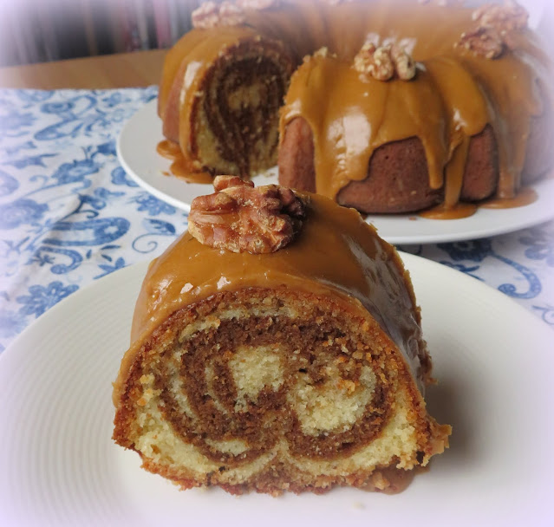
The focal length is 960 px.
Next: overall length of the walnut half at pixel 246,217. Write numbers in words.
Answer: Three centimetres.
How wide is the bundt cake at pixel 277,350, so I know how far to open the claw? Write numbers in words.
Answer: Nine centimetres.
